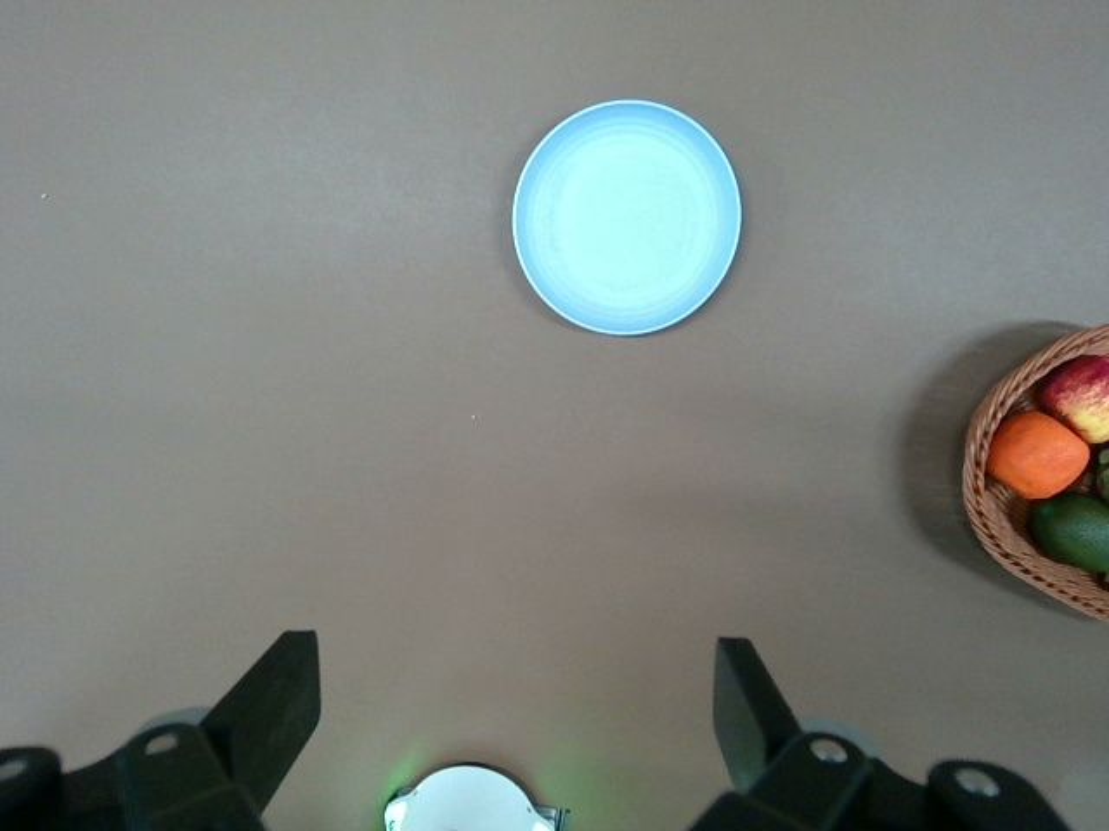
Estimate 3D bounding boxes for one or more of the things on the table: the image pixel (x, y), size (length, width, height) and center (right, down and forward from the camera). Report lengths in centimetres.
light blue plate: [628, 213], [19.6, 19.4, 1.8], [6.4, -17.4, 60.1] cm

